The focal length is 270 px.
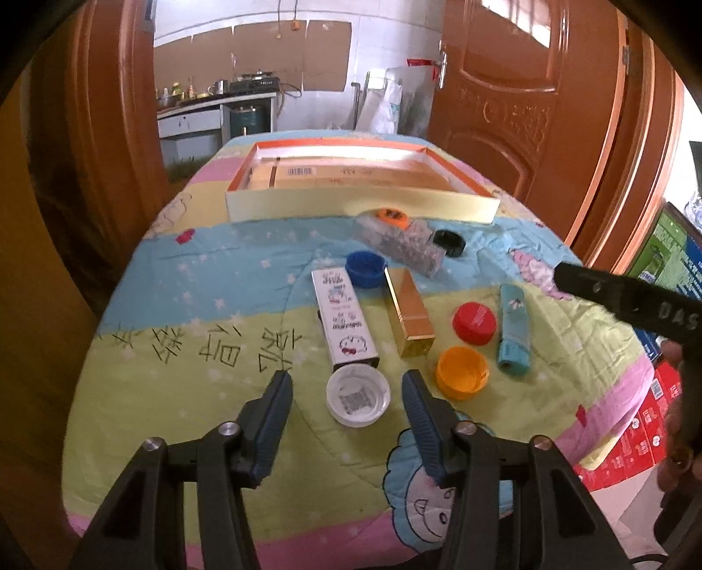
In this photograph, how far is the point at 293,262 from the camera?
0.660 ft

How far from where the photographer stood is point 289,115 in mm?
1650

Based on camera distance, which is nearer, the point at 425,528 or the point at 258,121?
the point at 425,528

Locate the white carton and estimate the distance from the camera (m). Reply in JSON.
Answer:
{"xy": [345, 323], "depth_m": 0.153}

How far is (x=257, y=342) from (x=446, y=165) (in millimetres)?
386

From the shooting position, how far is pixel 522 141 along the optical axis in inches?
21.32

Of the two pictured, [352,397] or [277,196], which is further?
[277,196]

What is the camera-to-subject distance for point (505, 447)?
6.7 centimetres

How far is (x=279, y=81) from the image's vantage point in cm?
117.4

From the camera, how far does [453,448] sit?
0.069m

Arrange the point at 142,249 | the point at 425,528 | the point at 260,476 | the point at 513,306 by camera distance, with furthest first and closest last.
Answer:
the point at 142,249 > the point at 513,306 > the point at 425,528 > the point at 260,476

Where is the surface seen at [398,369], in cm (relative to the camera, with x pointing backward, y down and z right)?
(-14.6, 3.5, 2.8)

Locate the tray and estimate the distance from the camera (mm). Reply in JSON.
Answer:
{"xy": [360, 206], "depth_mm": 251}

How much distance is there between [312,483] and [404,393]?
0.194 ft

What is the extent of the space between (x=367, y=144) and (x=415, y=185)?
0.147 meters

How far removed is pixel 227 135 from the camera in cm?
138.4

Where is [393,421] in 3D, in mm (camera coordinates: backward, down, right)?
(-125, 57, 22)

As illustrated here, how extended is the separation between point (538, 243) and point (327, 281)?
0.930ft

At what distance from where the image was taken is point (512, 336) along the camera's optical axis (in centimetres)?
15.3
